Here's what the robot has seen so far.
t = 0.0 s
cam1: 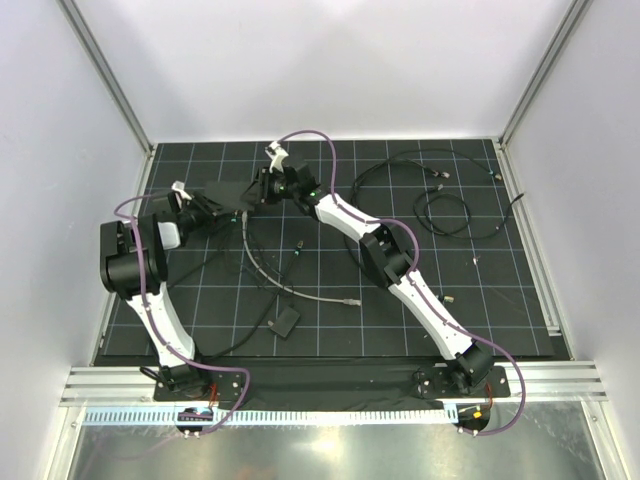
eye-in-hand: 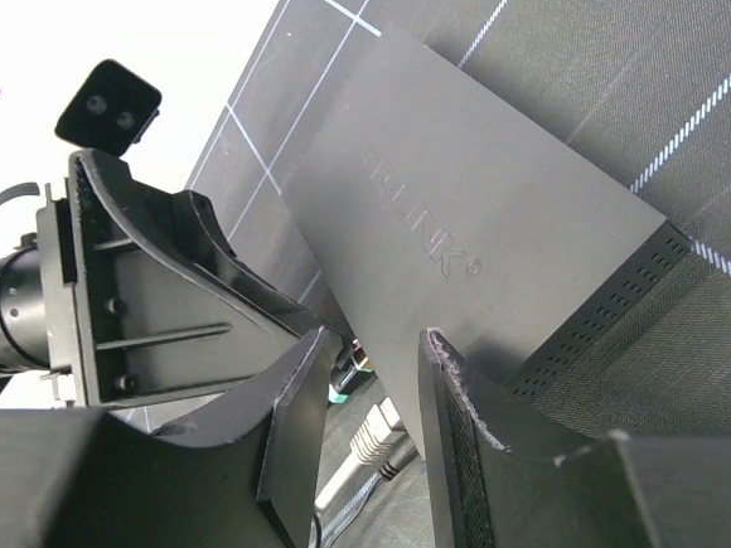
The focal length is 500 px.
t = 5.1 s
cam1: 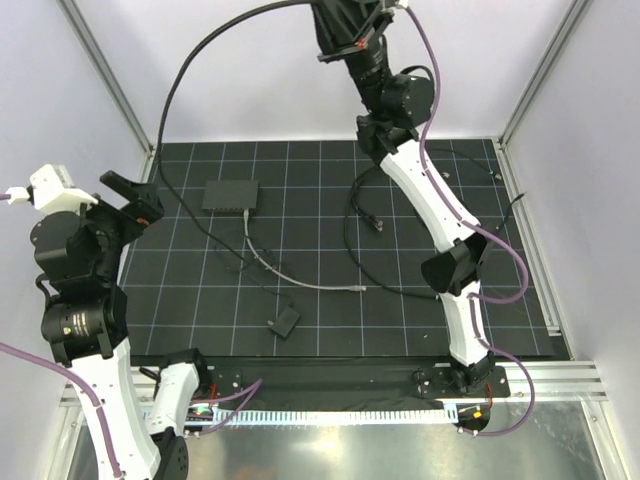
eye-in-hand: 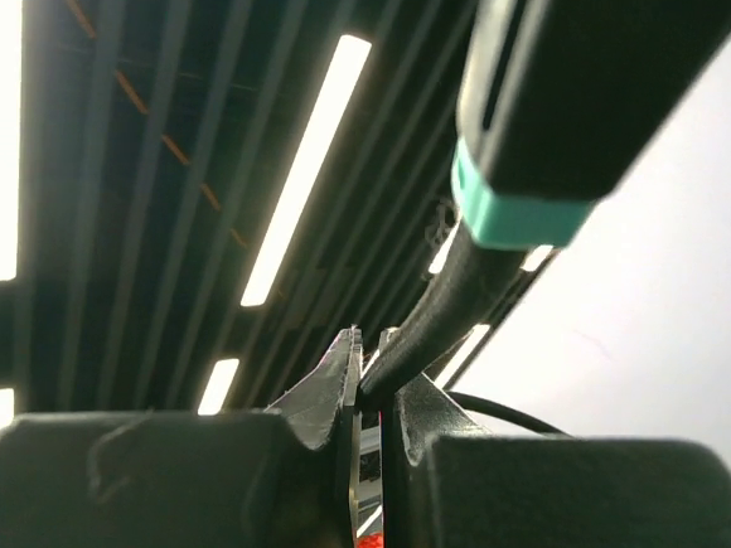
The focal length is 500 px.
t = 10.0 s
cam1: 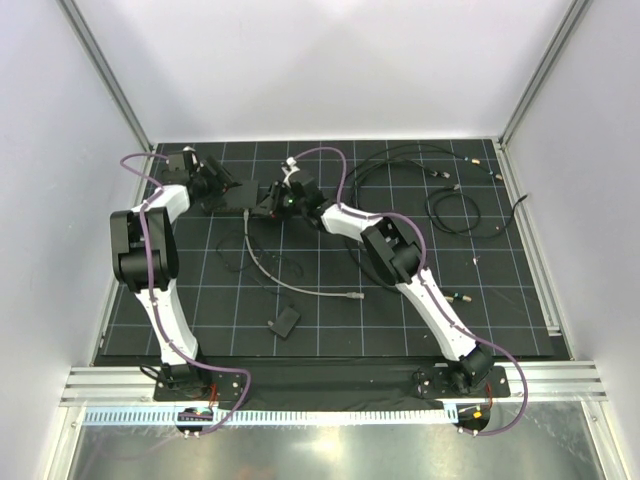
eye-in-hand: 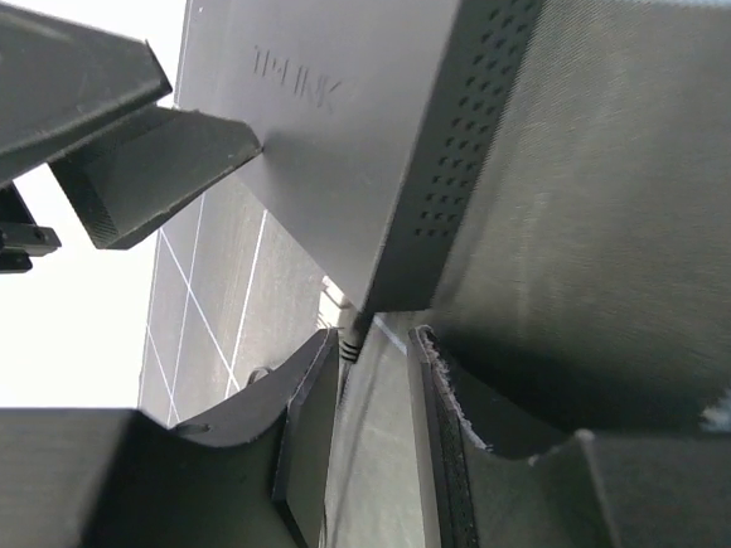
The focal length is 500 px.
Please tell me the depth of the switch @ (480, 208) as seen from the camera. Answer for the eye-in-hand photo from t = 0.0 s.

15.6 cm

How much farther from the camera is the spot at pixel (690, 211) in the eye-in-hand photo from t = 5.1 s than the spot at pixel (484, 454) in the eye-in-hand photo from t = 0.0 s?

48.8 cm

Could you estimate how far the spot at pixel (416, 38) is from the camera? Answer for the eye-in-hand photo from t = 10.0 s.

11.9 cm

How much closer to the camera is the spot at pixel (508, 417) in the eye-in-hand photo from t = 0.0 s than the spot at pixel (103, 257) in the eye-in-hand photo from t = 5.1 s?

153.0 cm

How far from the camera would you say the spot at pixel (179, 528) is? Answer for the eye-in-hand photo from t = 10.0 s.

4.3 cm

